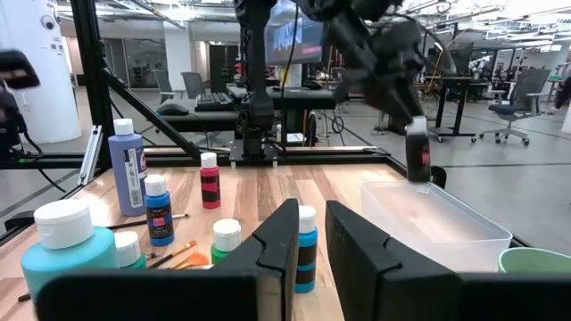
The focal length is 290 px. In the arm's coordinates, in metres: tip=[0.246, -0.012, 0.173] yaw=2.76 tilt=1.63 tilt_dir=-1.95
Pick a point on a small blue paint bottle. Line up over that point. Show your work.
Small blue paint bottle: at (308, 230)
Where the gripper would land: below the picture
Offset right in the picture ≈ 0.017 m
Offset up in the picture ≈ 0.181 m
Picture right, in the arm's axes = (cos(yaw), sin(yaw)) = (cos(2.76), sin(2.76)) = (-0.928, 0.372)
Picture up, in the arm's axes = (-sin(yaw), cos(yaw)) = (-0.372, -0.928)
Move = offset right · picture right + offset up · picture up = 0.017 · (-0.928, 0.372) + 0.181 · (-0.372, -0.928) = (-0.083, -0.162) m
Goal = tip + move = (0.246, -0.012) + (-0.083, -0.162) = (0.163, -0.174) m
Length of the move = √((-0.083)² + (-0.162)²) = 0.182 m
Lined up already (within 0.02 m)? 0.182 ≥ 0.02, so no
